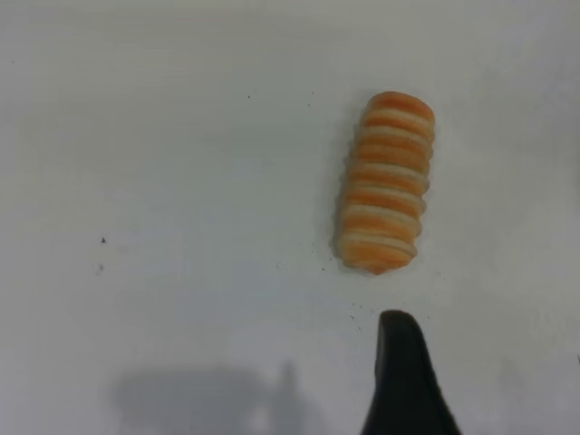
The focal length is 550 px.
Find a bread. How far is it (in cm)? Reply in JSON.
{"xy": [385, 181], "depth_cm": 41.5}
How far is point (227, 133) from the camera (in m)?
0.45
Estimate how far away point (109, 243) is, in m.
0.41
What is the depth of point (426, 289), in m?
0.44
